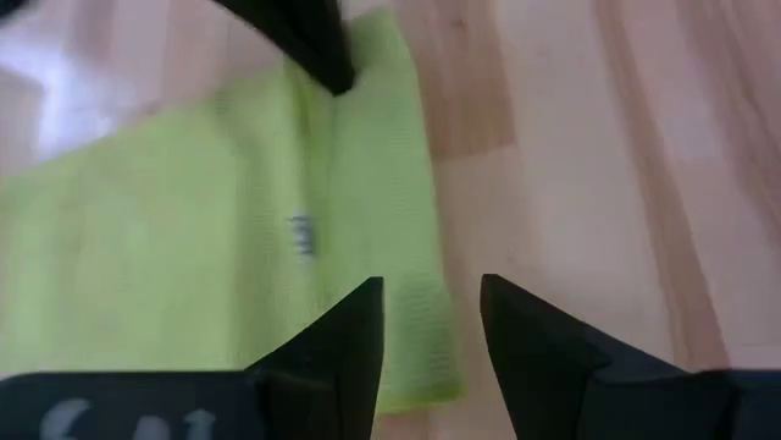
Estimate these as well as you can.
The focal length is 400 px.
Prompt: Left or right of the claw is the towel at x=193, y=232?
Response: That's left.

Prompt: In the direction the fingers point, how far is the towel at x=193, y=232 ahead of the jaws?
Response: 7.7cm from the fingertips.

